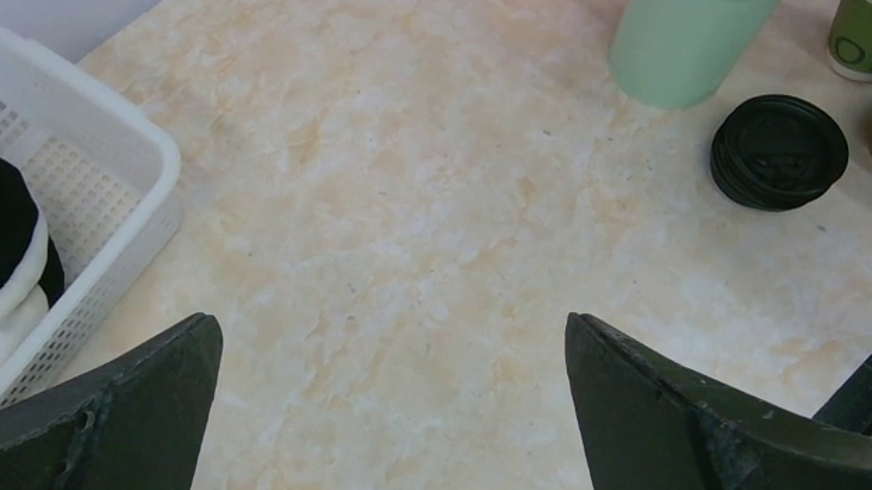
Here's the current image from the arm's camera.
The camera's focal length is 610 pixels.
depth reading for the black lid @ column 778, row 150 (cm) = 48.3
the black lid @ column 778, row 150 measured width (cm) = 9.8
